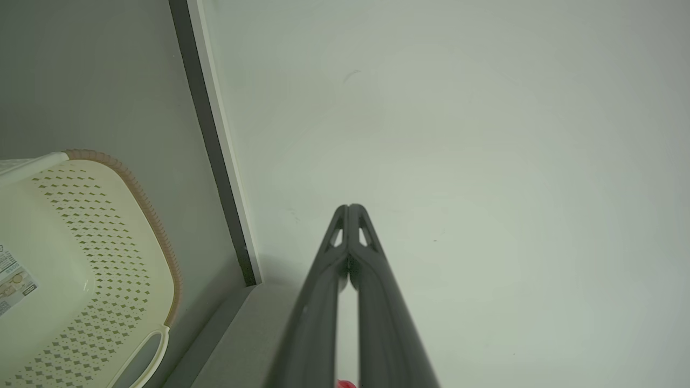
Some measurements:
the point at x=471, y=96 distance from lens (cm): 33.9
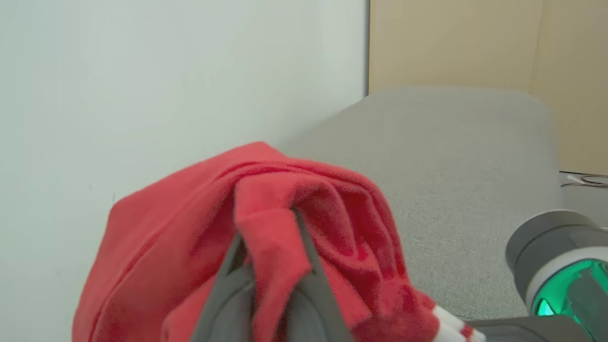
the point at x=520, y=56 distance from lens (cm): 116.2
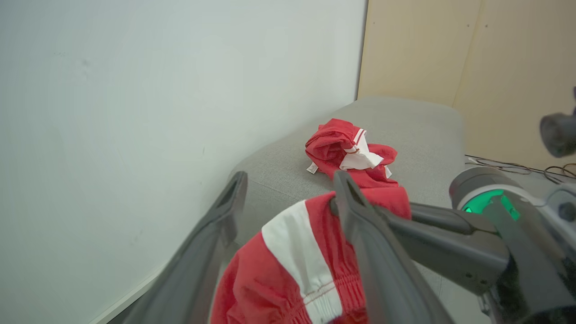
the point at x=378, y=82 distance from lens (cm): 114.6
